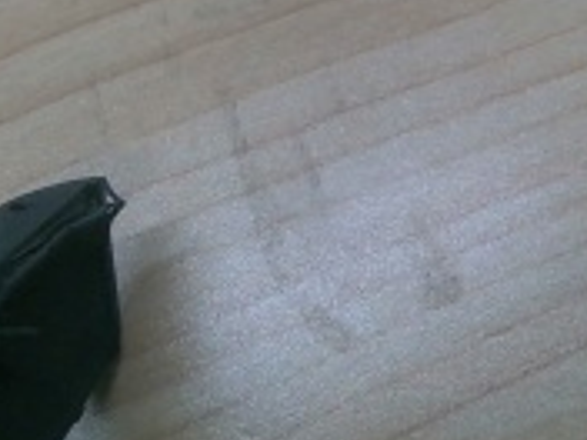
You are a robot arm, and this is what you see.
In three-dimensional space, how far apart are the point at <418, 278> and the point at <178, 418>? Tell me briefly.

Estimated: 3.8 cm.

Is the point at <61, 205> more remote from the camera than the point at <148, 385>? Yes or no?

No.

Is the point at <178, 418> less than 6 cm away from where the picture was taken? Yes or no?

No.

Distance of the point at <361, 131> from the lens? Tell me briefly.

I'd estimate 11.2 cm.

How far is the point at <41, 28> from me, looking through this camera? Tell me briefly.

Roughly 12.3 cm from the viewpoint.

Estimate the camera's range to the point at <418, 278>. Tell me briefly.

It's about 10.5 cm away.

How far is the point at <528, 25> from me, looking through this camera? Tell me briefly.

Maybe 11.4 cm.

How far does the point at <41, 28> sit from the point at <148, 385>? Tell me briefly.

Estimated: 6.2 cm.

